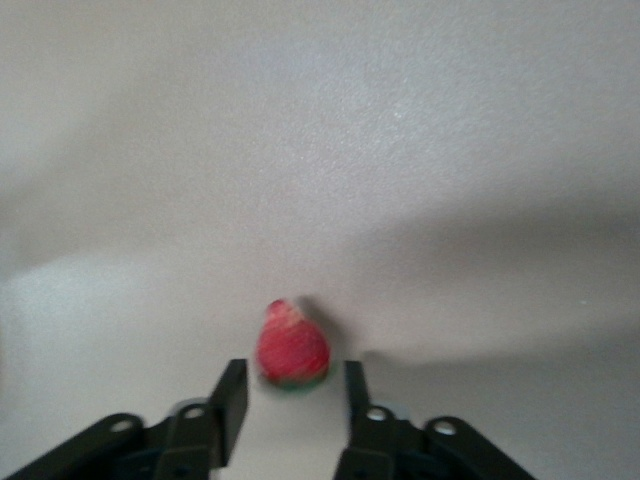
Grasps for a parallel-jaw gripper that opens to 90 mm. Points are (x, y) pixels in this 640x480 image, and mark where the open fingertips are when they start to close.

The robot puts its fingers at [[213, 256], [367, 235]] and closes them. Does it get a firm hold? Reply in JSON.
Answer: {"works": false, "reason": "misses"}

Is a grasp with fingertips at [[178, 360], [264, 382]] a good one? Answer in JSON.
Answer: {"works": false, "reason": "misses"}

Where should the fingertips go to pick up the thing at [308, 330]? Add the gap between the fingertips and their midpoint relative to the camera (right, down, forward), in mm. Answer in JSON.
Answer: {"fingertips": [[252, 333], [357, 343]], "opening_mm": 51, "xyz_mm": [-9, 43, 172]}

